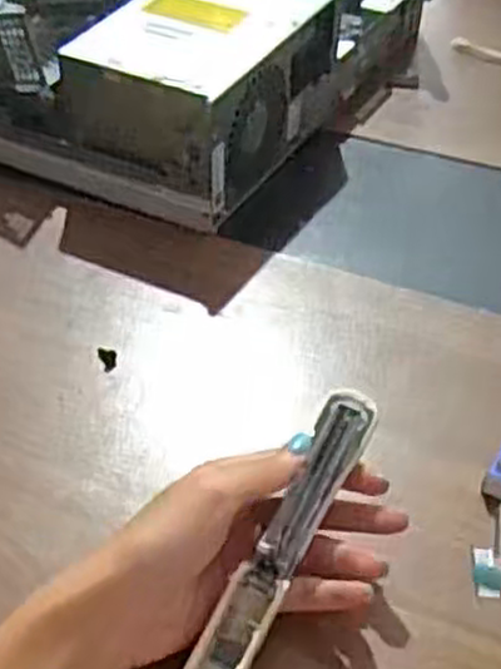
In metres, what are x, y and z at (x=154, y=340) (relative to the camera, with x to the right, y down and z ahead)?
(-0.051, 0.003, 0.489)

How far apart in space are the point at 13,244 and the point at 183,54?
0.151 meters

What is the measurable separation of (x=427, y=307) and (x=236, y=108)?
0.158 meters

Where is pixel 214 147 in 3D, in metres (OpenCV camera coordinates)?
(-0.021, -0.107, 0.538)

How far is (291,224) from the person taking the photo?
0.573 m

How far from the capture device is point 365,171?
63.2 cm

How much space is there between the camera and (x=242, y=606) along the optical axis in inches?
13.75

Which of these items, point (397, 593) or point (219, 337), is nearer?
point (397, 593)

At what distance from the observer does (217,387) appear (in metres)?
0.474

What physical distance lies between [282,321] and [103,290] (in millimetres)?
102

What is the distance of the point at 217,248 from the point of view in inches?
21.85

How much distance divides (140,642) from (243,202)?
321mm

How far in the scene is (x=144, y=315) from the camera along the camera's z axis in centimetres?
50.1

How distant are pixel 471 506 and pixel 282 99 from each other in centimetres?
30.1

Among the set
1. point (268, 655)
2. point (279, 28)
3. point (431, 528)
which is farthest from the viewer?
point (279, 28)

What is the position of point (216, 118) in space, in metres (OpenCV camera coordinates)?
(-0.020, -0.120, 0.528)

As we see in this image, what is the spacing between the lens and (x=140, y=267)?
0.540 meters

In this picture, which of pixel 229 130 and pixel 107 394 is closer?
pixel 107 394

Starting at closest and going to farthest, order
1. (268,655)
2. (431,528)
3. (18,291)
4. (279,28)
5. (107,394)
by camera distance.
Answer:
(268,655)
(431,528)
(107,394)
(18,291)
(279,28)

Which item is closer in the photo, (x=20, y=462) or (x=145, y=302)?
(x=20, y=462)

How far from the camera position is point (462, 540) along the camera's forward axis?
0.394 metres

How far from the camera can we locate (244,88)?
544 millimetres
